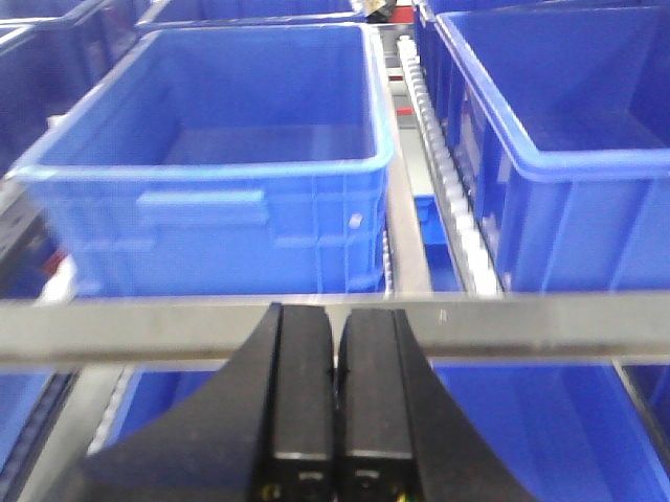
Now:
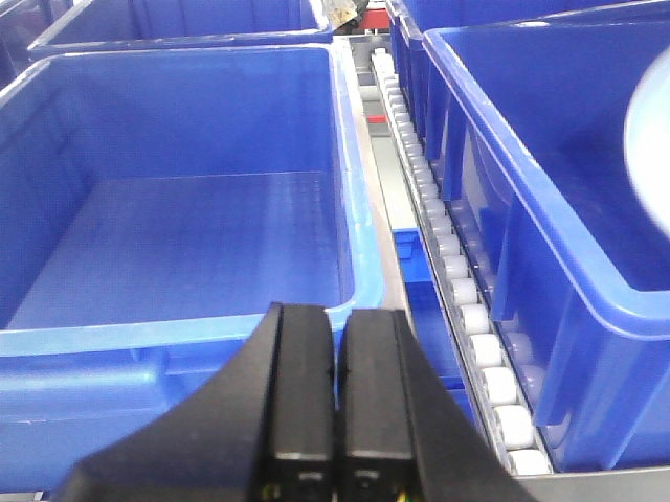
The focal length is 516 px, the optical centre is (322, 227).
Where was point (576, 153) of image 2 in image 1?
[558, 115]
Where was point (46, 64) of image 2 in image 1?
[155, 35]
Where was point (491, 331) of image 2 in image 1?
[475, 229]
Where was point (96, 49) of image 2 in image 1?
[187, 26]
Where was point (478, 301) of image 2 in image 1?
[469, 212]
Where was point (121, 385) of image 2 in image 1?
[246, 200]
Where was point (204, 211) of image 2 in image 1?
[264, 151]
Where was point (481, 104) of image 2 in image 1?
[471, 62]
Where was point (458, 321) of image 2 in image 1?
[452, 224]
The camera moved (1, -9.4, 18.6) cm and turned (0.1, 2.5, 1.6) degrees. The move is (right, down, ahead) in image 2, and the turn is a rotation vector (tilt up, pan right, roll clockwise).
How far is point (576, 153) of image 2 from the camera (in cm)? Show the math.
In image 1: (558, 115)
Lens distortion: small
Without the rotation = (558, 115) rotated by (-0.1, -2.5, -1.6) degrees = (528, 112)
Disparity in x = 528 - 576 = -48 px
Pixels from centre = 528 - 322 = 206 px
Depth = (focal length * move right - pixels from centre * move ahead) / disparity = (516 * 1 - 206 * 18.6) / (-48) = (516 - 3831.6) / (-48) = -3315.6 / (-48) = 69.1 cm
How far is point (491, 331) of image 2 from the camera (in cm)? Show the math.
In image 1: (475, 229)
Lens distortion: small
Without the rotation = (475, 229) rotated by (-0.1, -2.5, -1.6) degrees = (451, 226)
Disparity in y = 226 - 331 = -105 px
Pixels from centre = 226 - 227 = -1 px
Depth = (focal length * move down - pixels from centre * move ahead) / disparity = (516 * (-9.4) - (-1) * 18.6) / (-105) = (-4850.4 - (-18.6)) / (-105) = -4831.8 / (-105) = 46.0 cm
